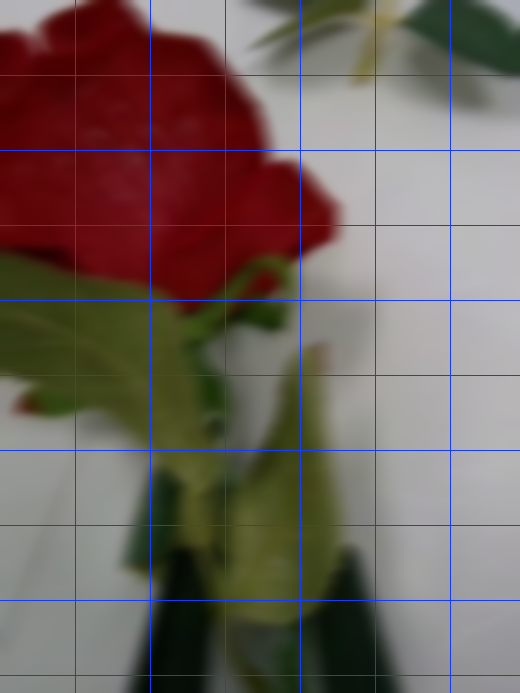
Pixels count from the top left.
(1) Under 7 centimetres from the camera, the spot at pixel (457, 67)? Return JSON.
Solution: {"result": false}
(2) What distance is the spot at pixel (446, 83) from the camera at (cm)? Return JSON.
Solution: {"result_cm": 14.9}
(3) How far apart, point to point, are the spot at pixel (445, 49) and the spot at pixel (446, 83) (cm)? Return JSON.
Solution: {"result_cm": 1.8}
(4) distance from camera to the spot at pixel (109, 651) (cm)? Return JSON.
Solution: {"result_cm": 10.3}
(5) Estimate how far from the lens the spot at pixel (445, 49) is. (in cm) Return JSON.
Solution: {"result_cm": 13.3}
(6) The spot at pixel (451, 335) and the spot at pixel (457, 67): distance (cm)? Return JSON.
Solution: {"result_cm": 10.2}
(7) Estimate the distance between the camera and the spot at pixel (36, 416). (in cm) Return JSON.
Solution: {"result_cm": 12.0}
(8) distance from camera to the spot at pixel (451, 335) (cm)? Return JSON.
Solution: {"result_cm": 12.3}
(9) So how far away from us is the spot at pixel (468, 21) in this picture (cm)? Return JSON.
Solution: {"result_cm": 13.8}
